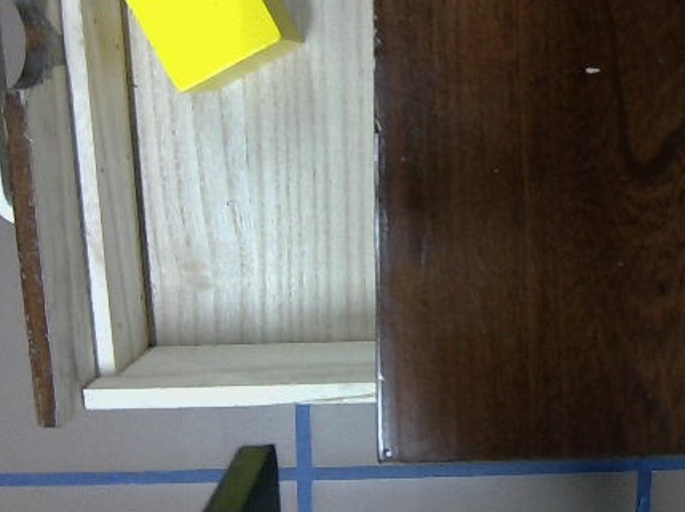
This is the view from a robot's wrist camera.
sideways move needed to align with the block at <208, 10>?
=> 10.7 cm to the left.
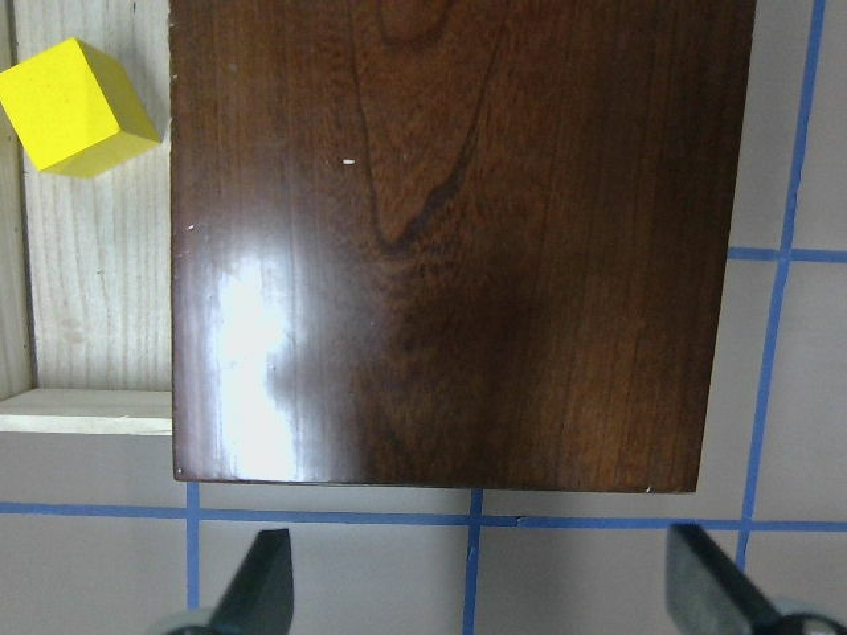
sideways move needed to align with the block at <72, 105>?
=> 19.1 cm to the left.
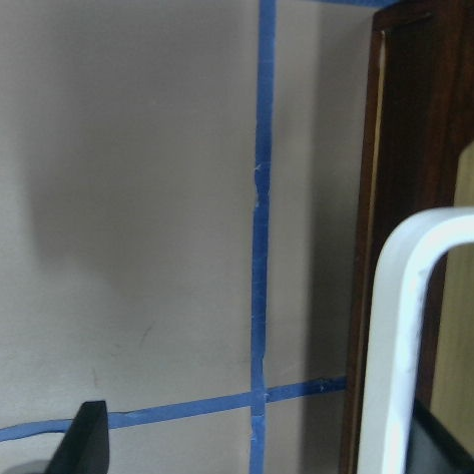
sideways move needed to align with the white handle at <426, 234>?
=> 5.6 cm to the right.
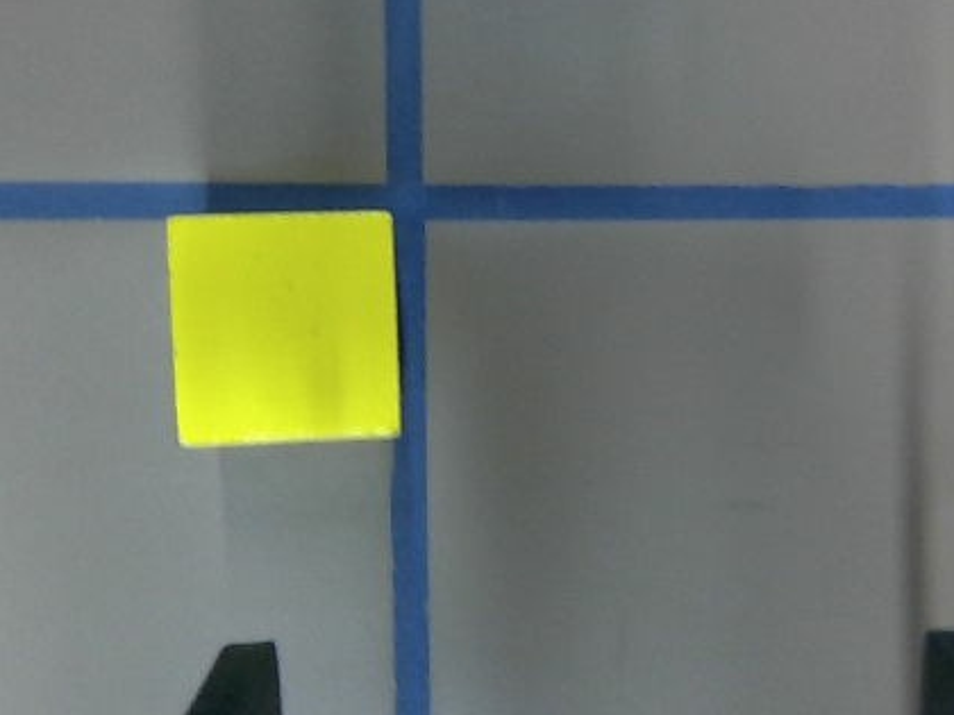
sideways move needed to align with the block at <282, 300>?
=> 6.4 cm to the left.
